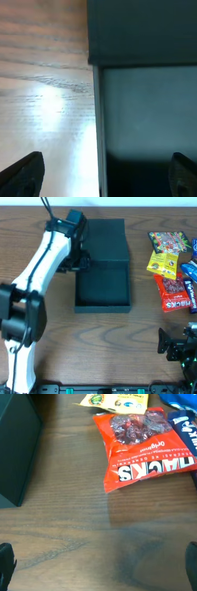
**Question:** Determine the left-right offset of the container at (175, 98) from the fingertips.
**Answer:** Right 73mm.

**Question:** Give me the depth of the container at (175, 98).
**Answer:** 183mm.

